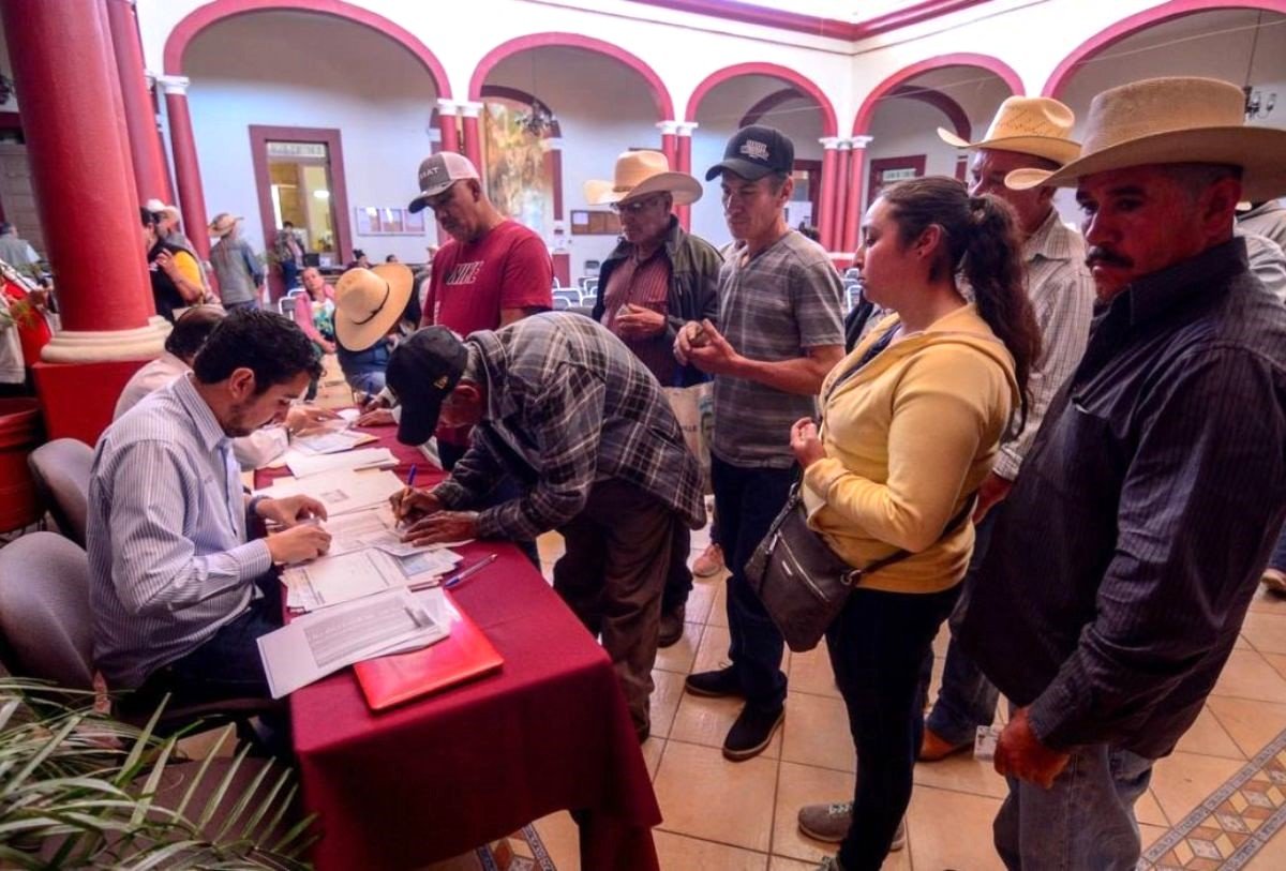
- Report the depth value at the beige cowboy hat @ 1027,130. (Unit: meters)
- 1.810 meters
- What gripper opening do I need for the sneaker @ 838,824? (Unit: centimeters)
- 8.6 centimeters
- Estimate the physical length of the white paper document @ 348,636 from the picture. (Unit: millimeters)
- 286 millimeters
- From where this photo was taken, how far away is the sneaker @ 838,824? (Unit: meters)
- 1.727 meters
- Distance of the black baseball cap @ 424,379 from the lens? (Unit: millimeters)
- 1479 millimeters
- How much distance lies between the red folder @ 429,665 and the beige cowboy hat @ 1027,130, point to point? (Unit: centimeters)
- 160.9 centimeters
